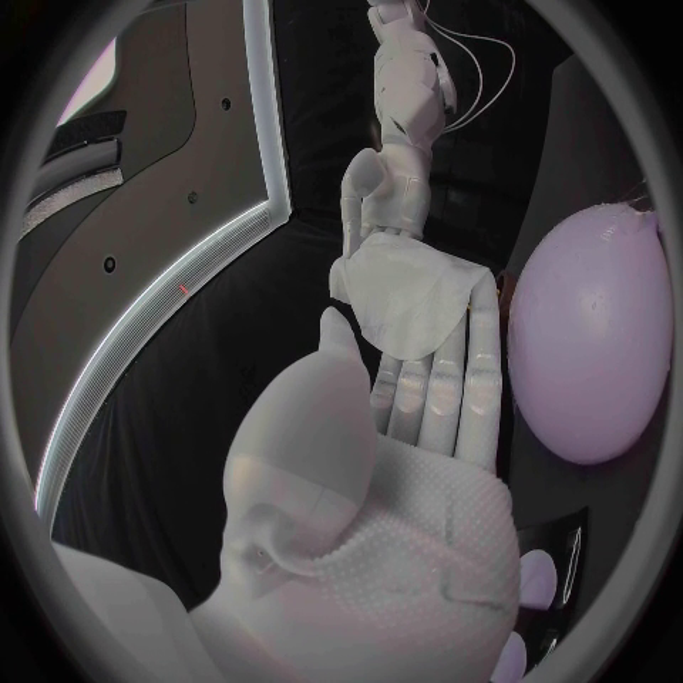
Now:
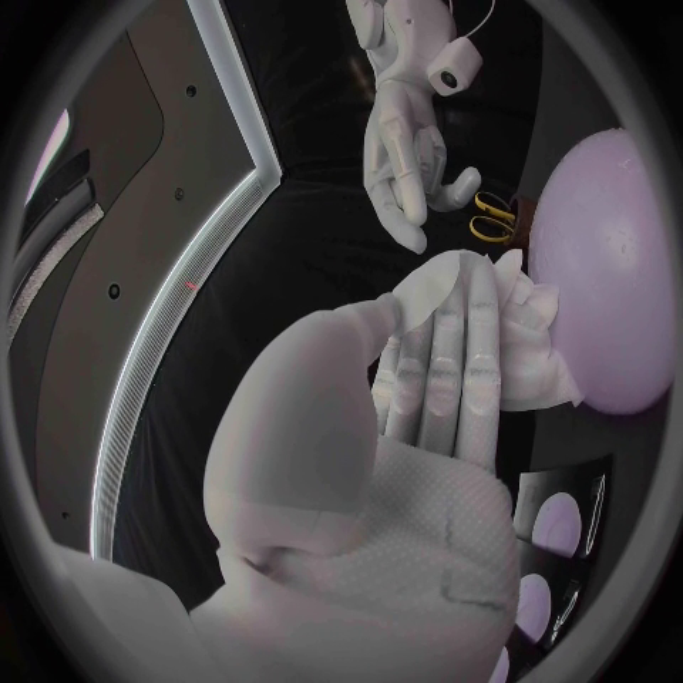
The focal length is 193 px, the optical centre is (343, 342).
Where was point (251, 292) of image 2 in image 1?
[240, 316]
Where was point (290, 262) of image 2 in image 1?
[284, 299]
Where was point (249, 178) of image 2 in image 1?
[260, 207]
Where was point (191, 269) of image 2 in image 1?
[187, 274]
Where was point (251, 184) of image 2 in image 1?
[260, 213]
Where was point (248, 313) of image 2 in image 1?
[234, 336]
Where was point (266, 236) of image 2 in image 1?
[265, 268]
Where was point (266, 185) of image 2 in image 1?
[275, 219]
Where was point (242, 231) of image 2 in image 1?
[243, 255]
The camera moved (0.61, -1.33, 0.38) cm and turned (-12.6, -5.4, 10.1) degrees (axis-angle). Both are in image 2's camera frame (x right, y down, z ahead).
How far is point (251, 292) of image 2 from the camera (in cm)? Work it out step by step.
In image 1: (240, 316)
Lens distortion: too large to triangulate
Depth by eye ~ 95.7 cm
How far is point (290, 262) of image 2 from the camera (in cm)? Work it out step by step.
In image 1: (284, 299)
Lens distortion: too large to triangulate
Depth by eye ~ 96.5 cm
